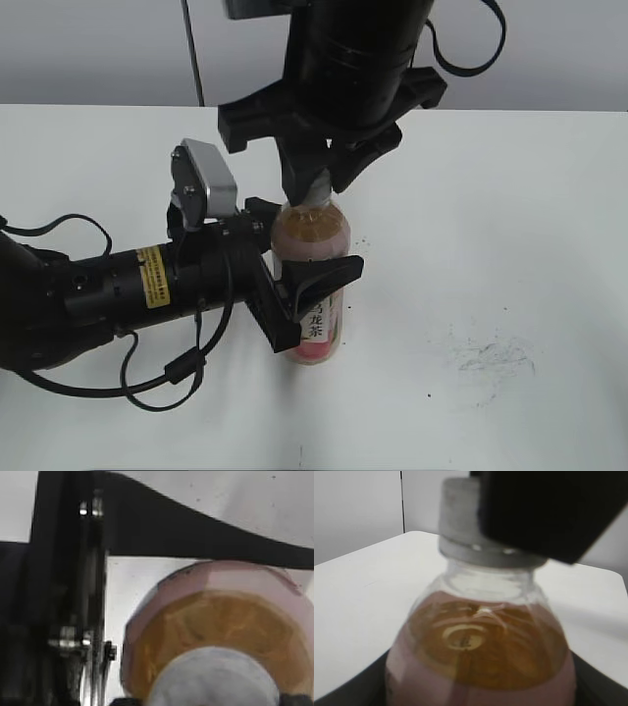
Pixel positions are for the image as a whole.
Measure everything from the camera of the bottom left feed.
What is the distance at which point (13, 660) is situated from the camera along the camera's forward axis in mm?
141

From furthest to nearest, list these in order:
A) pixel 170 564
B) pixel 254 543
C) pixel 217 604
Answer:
pixel 170 564, pixel 254 543, pixel 217 604

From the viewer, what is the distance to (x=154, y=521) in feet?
0.515

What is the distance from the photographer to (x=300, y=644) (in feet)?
0.474

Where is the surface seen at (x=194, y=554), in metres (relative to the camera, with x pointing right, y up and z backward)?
(0.011, 0.010, -0.160)

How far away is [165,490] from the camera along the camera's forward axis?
31.6cm

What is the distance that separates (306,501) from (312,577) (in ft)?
0.138

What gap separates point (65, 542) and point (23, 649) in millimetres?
35

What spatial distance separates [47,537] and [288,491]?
0.182 m

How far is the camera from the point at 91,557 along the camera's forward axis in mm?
164

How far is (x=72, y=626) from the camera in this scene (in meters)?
0.151

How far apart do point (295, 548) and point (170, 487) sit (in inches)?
6.25

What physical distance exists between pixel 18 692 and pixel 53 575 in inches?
1.32

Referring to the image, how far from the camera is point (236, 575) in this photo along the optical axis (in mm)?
154

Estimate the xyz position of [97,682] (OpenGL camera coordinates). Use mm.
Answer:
(-19, -31, -183)

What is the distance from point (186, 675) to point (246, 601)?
1.70 inches

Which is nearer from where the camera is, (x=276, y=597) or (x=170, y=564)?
(x=276, y=597)

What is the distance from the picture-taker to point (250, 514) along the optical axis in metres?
0.309

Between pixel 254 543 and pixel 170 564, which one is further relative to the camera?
pixel 170 564

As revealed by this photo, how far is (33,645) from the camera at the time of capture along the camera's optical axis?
0.144 meters

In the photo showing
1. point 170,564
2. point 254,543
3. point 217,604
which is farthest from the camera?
point 170,564

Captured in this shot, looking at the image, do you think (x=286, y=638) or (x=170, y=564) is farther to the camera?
(x=170, y=564)

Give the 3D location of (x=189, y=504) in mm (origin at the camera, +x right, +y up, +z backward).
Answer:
(19, 47, -314)
